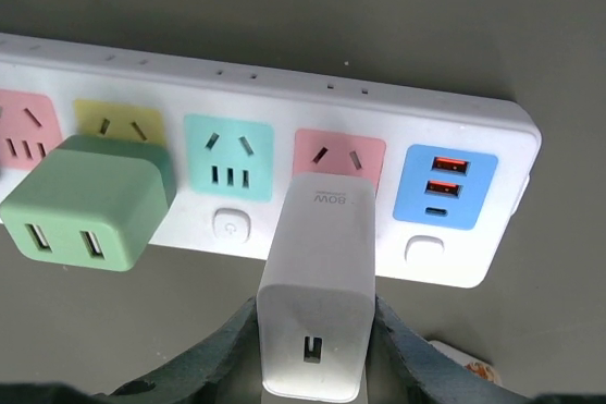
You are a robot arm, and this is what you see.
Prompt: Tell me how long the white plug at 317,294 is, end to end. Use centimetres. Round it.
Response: My estimate is 7 cm.

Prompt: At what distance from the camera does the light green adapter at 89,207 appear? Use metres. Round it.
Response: It's about 0.13 m away.

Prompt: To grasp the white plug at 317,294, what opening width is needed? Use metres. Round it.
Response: Somewhere near 0.03 m.

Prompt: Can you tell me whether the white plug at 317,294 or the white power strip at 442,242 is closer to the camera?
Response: Closer: the white plug

